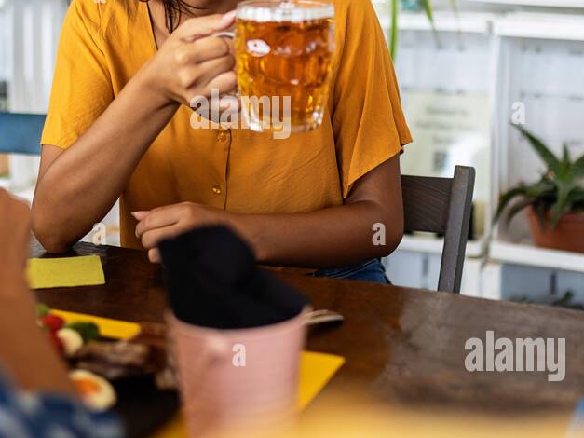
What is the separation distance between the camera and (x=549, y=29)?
3532mm

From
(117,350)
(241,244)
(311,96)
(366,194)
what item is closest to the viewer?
(241,244)

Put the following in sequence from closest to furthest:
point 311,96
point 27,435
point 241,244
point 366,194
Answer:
1. point 27,435
2. point 241,244
3. point 311,96
4. point 366,194

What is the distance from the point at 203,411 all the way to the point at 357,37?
1275mm

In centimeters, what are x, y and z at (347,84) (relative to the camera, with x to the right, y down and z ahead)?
(11, -26, 225)

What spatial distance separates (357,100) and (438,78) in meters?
1.85

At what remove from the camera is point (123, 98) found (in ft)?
6.27

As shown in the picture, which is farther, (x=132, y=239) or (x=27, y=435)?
(x=132, y=239)

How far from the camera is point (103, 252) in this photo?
1926 mm

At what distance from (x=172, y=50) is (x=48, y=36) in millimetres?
2647

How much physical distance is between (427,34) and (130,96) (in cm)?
225

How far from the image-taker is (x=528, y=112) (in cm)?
394

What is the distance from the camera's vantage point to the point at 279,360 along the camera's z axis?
1122mm

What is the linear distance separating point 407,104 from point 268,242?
2115 mm

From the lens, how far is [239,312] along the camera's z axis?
43.4 inches

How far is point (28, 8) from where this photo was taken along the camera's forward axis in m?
4.28

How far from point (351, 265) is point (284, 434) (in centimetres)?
103

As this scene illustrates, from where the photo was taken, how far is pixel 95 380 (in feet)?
4.13

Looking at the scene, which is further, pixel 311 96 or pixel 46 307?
pixel 311 96

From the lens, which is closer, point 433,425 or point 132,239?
point 433,425

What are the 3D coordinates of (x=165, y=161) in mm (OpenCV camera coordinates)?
(-243, -110, 2217)

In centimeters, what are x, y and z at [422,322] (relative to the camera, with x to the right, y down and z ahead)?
(17, 14, 154)

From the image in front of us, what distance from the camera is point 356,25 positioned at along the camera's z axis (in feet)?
7.45
